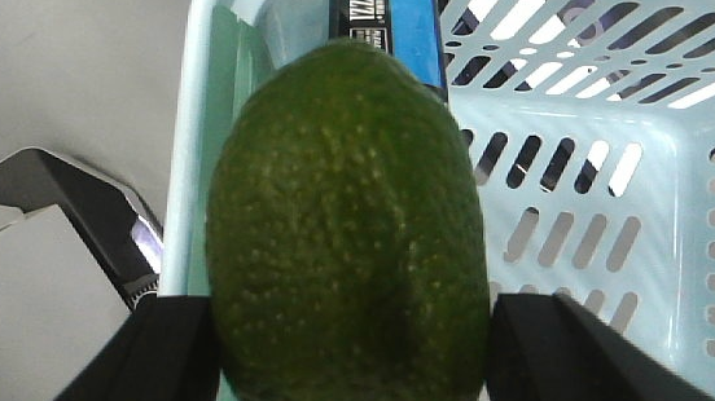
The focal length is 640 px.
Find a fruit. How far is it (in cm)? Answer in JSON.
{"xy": [346, 261], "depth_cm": 9.9}
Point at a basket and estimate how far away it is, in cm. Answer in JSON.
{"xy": [608, 97], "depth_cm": 34.0}
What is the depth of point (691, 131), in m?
0.359
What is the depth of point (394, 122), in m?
0.106
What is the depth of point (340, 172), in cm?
10.1
